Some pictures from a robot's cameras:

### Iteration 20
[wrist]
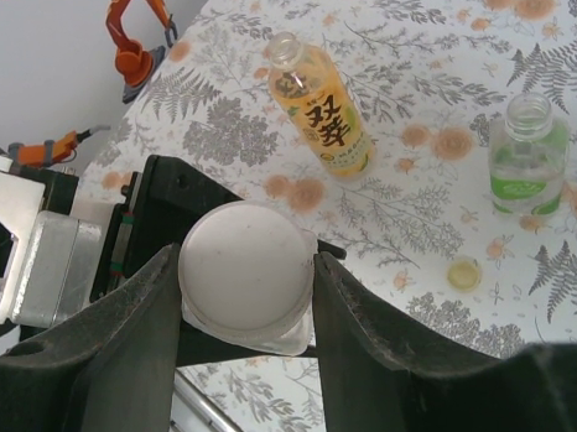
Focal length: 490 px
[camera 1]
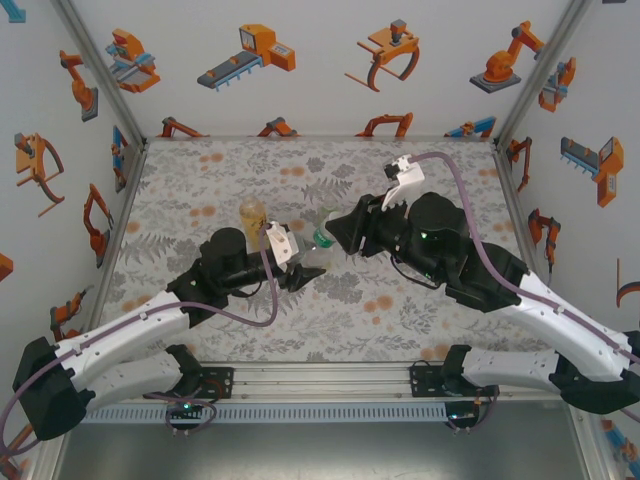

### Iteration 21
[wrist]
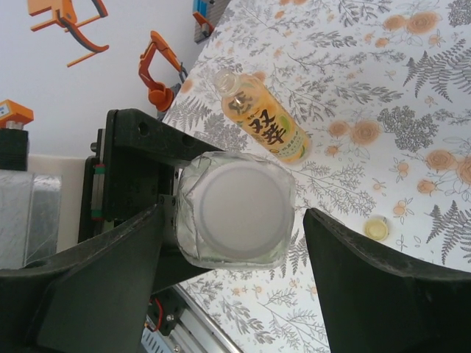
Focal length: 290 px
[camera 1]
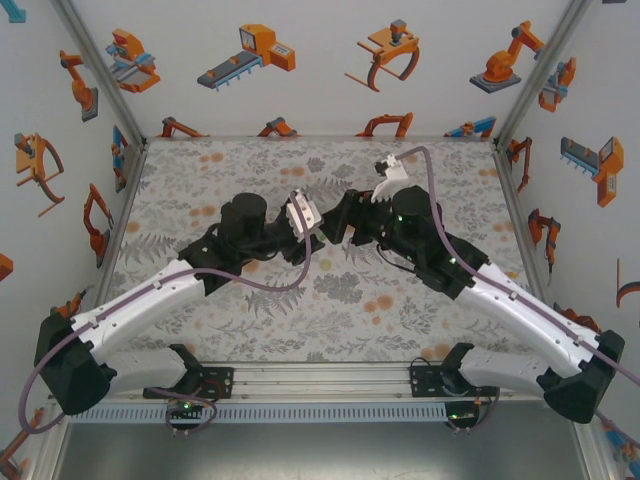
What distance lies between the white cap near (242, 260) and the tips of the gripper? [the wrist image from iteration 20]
roughly 0.5 inches
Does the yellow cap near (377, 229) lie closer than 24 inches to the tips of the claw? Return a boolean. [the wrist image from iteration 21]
true
